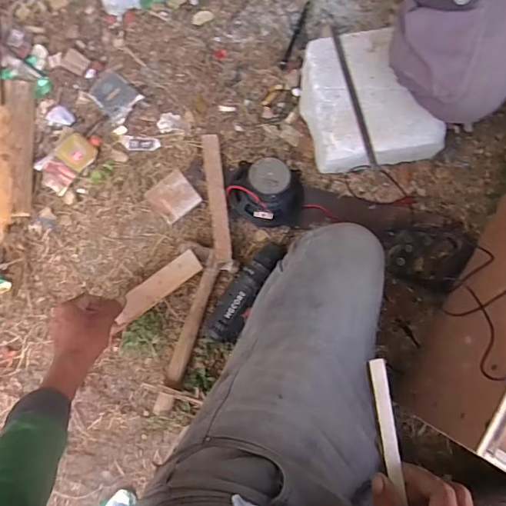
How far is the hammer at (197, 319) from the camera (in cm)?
72.6
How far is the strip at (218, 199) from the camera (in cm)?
76.0
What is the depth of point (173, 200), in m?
0.763
